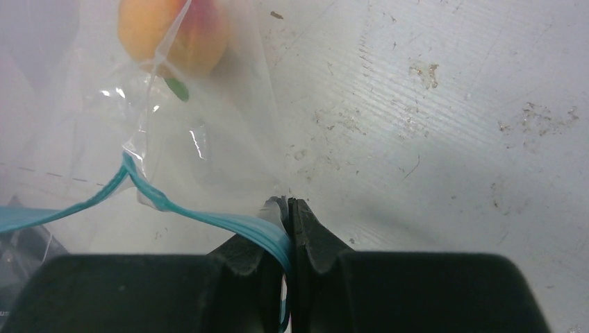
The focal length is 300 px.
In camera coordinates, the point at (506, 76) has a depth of 18.0 cm.
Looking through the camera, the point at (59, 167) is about 36.0 cm away.
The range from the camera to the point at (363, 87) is 21.5 cm.
